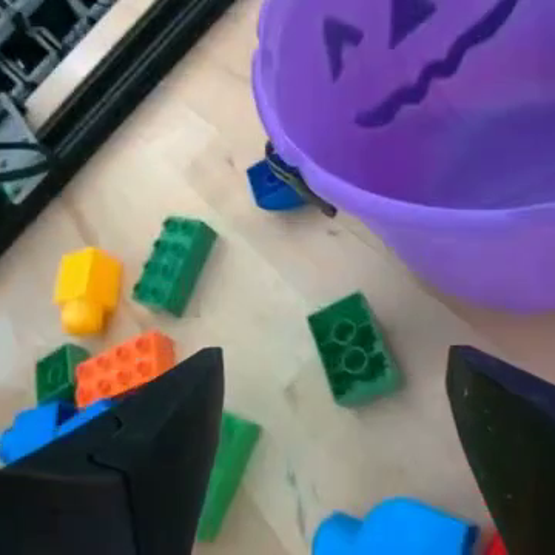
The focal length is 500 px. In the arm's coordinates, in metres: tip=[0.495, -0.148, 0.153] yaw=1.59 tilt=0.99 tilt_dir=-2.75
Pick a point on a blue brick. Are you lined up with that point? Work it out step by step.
Blue brick: pixel (398, 531)
Spot straight below the gripper: (470, 468)
Error right in the picture ~ -0.025 m
Error up in the picture ~ -0.026 m
Picture right, in the arm's axes = (cos(yaw), sin(yaw)) = (cos(1.59), sin(1.59)) = (-0.019, 1.000)
Picture up, in the arm's axes = (-sin(yaw), cos(yaw)) = (-1.000, -0.019)
Move = error right * picture right + error up * picture up = -0.025 * (-0.019, 1.000) + (-0.026) * (-1.000, -0.019) = (0.026, -0.025) m
New position = tip + move = (0.495, -0.148) + (0.026, -0.025) = (0.521, -0.173) m
Length of the move = sqrt(0.026**2 + (-0.025)**2) = 0.036 m
Lined up (within 0.02 m)? 0.036 >= 0.02, so no
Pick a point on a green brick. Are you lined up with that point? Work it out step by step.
Green brick: pixel (353, 350)
Spot straight below the gripper: (470, 468)
Error right in the picture ~ -0.041 m
Error up in the picture ~ 0.055 m
Picture right, in the arm's axes = (cos(yaw), sin(yaw)) = (cos(1.59), sin(1.59)) = (-0.019, 1.000)
Picture up, in the arm's axes = (-sin(yaw), cos(yaw)) = (-1.000, -0.019)
Move = error right * picture right + error up * picture up = -0.041 * (-0.019, 1.000) + 0.055 * (-1.000, -0.019) = (-0.054, -0.042) m
New position = tip + move = (0.495, -0.148) + (-0.054, -0.042) = (0.441, -0.190) m
Length of the move = sqrt((-0.054)**2 + (-0.042)**2) = 0.068 m
Lined up (within 0.02 m)? 0.068 >= 0.02, so no
